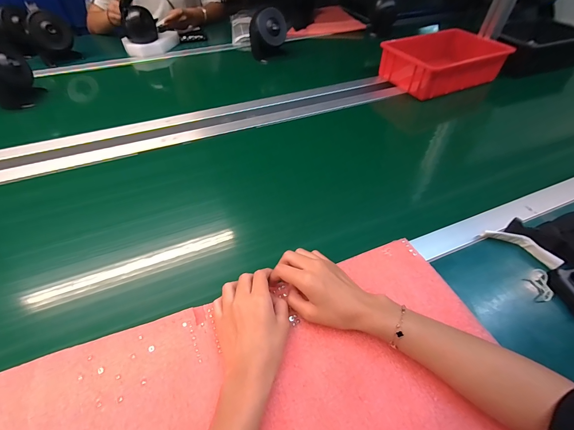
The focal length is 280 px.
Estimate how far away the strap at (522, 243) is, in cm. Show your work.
Opposite edges: (485, 230), (560, 265)
Actual span ~ 12.1 cm
Span in pixels = sqrt((560 - 485)**2 + (265 - 230)**2) = 83 px
Depth = focal length * actual span / span in pixels = 280 * 12.1 / 83 = 40.8 cm
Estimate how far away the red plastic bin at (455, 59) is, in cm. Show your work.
Opposite edges: (378, 75), (515, 48)
Actual span ~ 40.1 cm
Span in pixels = sqrt((515 - 378)**2 + (75 - 48)**2) = 140 px
Depth = focal length * actual span / span in pixels = 280 * 40.1 / 140 = 80.2 cm
